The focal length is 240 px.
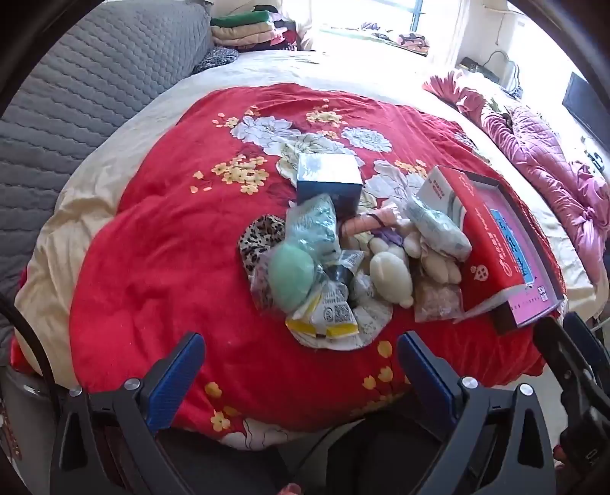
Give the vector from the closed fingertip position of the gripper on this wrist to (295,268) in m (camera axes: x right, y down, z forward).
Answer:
(-0.006, -0.033, 0.070)

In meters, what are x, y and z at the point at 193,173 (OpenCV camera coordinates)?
(-0.171, -0.144, 0.317)

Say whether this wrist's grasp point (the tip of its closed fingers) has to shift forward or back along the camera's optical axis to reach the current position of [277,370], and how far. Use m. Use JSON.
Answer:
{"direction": "forward", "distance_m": 0.068}

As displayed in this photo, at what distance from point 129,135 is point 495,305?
0.81 metres

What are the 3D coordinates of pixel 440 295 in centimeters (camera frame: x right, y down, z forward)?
(13.8, 2.9, 20.4)

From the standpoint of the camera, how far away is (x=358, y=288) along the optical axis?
0.22 m

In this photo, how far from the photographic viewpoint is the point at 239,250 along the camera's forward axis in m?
0.25

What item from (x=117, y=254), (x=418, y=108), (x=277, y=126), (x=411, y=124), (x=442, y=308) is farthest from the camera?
(x=418, y=108)

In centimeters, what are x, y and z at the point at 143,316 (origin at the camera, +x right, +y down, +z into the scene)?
(-16.7, 5.3, 20.1)

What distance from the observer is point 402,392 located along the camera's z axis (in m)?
0.21

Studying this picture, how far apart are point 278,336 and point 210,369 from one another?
0.07m

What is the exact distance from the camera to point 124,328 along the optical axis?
0.19 meters

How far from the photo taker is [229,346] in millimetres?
200

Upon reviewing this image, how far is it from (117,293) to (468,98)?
1323mm

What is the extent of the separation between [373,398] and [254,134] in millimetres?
476

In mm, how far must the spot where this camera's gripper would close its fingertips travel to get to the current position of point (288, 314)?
77

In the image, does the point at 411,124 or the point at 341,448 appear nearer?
the point at 341,448

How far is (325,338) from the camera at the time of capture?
200 mm

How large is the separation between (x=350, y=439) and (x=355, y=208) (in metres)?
0.28

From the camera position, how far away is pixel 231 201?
29.2cm

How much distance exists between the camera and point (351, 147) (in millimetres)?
399

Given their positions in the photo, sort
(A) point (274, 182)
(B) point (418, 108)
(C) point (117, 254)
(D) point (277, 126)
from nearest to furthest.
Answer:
(C) point (117, 254) < (A) point (274, 182) < (D) point (277, 126) < (B) point (418, 108)

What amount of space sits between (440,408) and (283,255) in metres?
0.17

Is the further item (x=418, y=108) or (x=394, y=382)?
(x=418, y=108)

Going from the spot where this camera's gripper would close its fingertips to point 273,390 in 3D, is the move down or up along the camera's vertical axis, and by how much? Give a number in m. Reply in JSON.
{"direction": "down", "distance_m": 0.079}

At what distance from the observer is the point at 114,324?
7.42 inches
